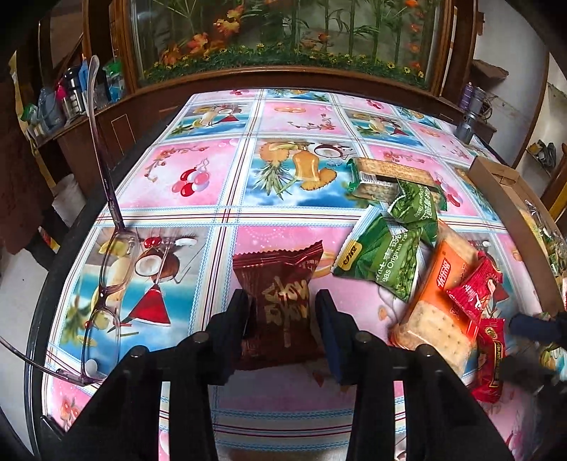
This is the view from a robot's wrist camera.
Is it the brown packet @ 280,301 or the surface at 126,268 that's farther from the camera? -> The surface at 126,268.
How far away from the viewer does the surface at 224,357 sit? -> 68 millimetres.
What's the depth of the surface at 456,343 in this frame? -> 87 millimetres.
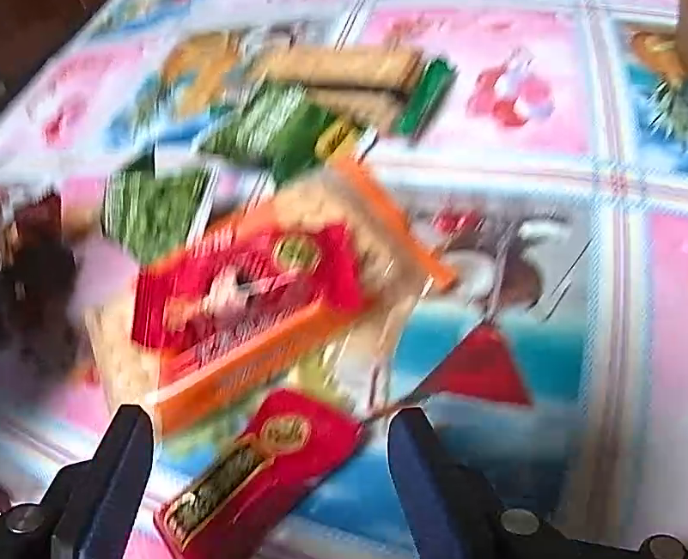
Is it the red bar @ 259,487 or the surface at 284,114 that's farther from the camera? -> The surface at 284,114.
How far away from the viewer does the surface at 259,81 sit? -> 241 millimetres.
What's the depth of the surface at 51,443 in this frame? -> 170 millimetres.
